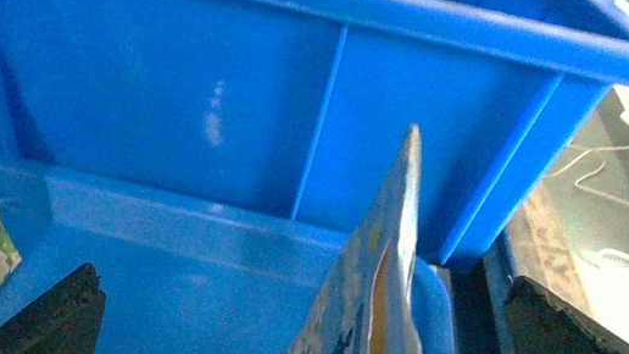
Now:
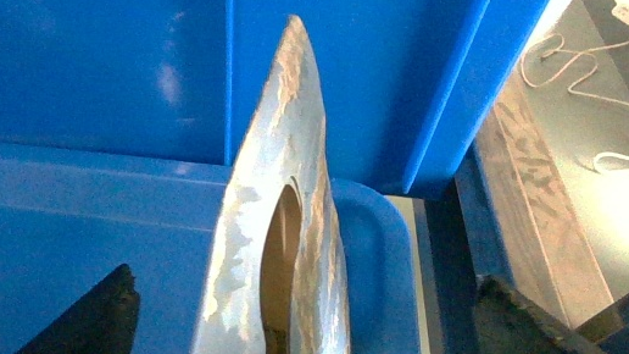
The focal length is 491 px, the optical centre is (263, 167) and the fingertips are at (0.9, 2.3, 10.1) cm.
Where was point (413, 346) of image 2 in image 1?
out of view
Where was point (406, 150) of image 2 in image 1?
[448, 228]
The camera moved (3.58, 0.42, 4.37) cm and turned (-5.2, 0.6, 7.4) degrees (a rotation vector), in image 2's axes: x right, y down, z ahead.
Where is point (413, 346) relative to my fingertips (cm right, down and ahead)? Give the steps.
Match in image 1: out of view, so can't triangulate
Depth by eye ≈ 20.0 cm
Right of the camera = (x - centre x) * depth / focal length = (413 - 263) * 20.0 / 491 = 6.1 cm
Down from the camera = (y - centre y) * depth / focal length = (346 - 167) * 20.0 / 491 = 7.3 cm
Offset = (right, down, depth) - fingertips = (6.1, 7.3, 20.0) - (0.9, 2.3, 10.1) = (5.2, 5.0, 9.9) cm
Between the fingers? no
